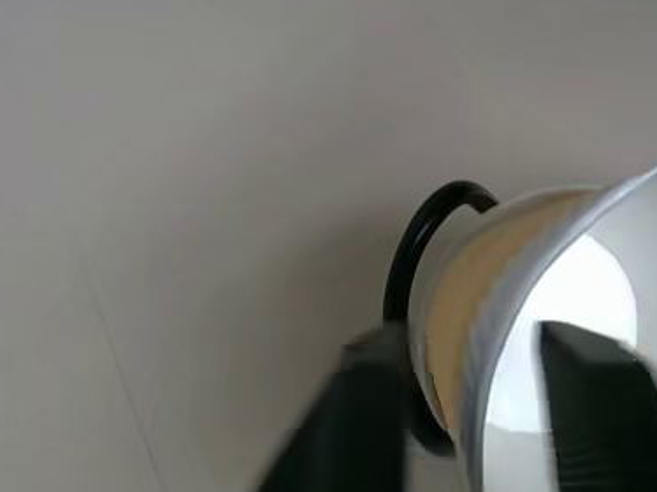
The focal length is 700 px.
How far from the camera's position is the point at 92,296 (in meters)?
0.380

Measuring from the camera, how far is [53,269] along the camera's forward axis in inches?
15.59

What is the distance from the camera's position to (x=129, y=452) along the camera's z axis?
1.159 feet

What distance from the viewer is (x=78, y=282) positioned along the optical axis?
0.386 meters

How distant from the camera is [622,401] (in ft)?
0.233

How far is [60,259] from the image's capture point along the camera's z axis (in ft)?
1.295

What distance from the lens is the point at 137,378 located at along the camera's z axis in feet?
1.177

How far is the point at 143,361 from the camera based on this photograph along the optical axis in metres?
0.359
